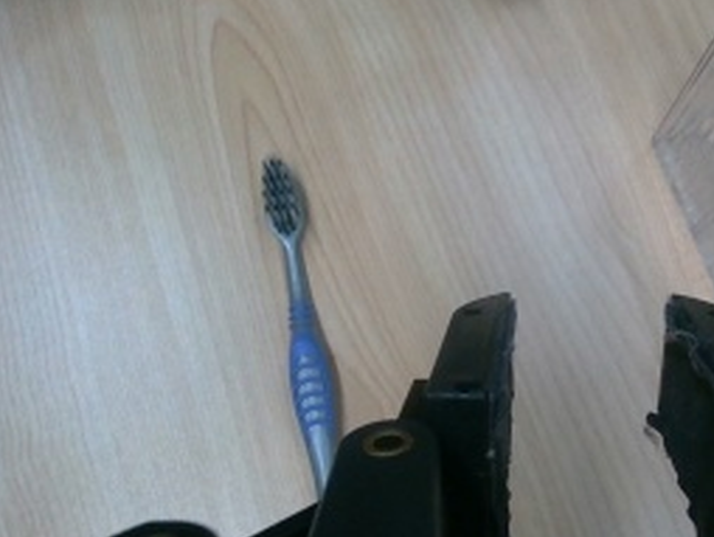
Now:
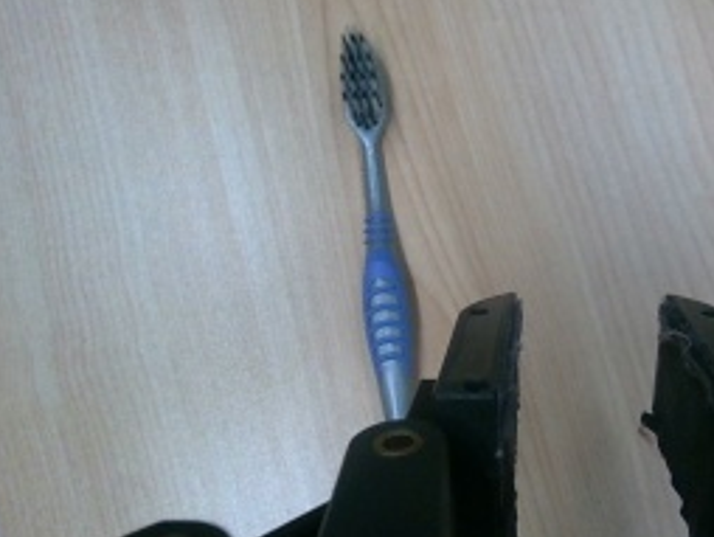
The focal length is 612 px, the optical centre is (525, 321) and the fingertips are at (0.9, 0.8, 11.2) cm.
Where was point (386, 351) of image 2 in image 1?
[312, 417]
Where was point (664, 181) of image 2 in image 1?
[542, 259]
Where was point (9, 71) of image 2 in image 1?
out of view
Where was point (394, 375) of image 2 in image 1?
[320, 437]
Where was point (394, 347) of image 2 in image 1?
[319, 413]
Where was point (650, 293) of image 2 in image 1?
[539, 352]
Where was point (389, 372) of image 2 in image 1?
[315, 435]
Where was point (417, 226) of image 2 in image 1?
[335, 311]
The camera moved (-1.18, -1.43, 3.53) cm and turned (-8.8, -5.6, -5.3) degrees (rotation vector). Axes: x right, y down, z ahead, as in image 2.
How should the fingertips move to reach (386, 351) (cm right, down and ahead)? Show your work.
Match in image 1: (312, 417)
Lens distortion: small
Corrected for the turn = (312, 417) rotated by (8.8, 5.6, 5.3) degrees = (375, 304)
Parallax in y = 304 - 351 = -47 px
Pixels from centre = 304 - 321 = -17 px
Depth = (focal length * move down - pixels from centre * move ahead) / parallax = (612 * (-1.43) - (-17) * 3.53) / (-47) = (-875.16 - (-60.01)) / (-47) = -815.15 / (-47) = 17.3 cm
Right of the camera = (x - centre x) * depth / focal length = (386 - 525) * 17.3 / 612 = -3.9 cm
Down from the camera = (y - centre y) * depth / focal length = (351 - 321) * 17.3 / 612 = 0.8 cm
From the fingertips = (right, down, depth) - fingertips = (-3.9, 0.8, 17.3) - (0.9, 0.8, 11.2) = (-4.8, 0.0, 6.1) cm
Would closing now pinch that exact spot? no
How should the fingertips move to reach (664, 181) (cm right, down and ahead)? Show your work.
Match in image 1: (542, 259)
Lens distortion: small
Corrected for the turn = (542, 259) rotated by (8.8, 5.6, 5.3) degrees = (614, 166)
Parallax in x = 614 - 664 = -50 px
Pixels from centre = 614 - 525 = 89 px
Depth = (focal length * move right - pixels from centre * move ahead) / parallax = (612 * (-1.18) - 89 * 3.53) / (-50) = (-722.16 - 314.17) / (-50) = -1036.33 / (-50) = 20.7 cm
Right of the camera = (x - centre x) * depth / focal length = (664 - 525) * 20.7 / 612 = 4.7 cm
Down from the camera = (y - centre y) * depth / focal length = (181 - 321) * 20.7 / 612 = -4.7 cm
From the fingertips = (right, down, depth) - fingertips = (4.7, -4.7, 20.7) - (0.9, 0.8, 11.2) = (3.8, -5.5, 9.5) cm
Would closing now pinch that exact spot? no
